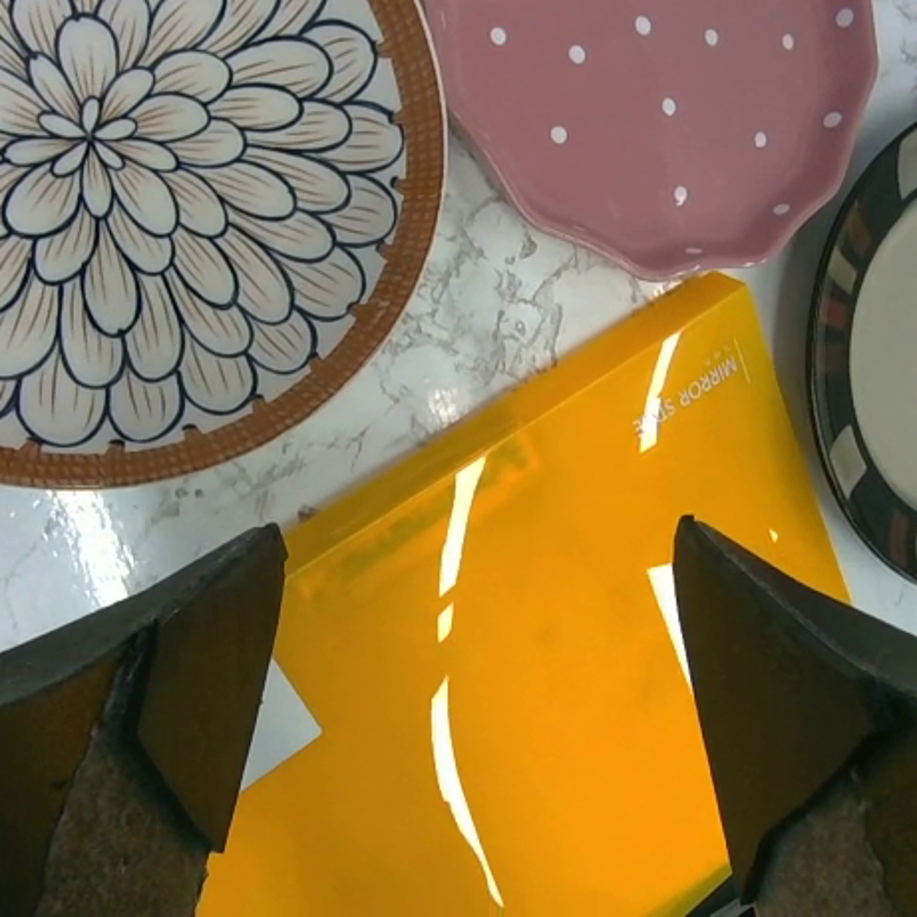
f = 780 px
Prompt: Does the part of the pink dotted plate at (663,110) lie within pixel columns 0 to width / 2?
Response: no

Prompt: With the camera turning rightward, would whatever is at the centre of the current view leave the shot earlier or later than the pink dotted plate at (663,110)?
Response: earlier

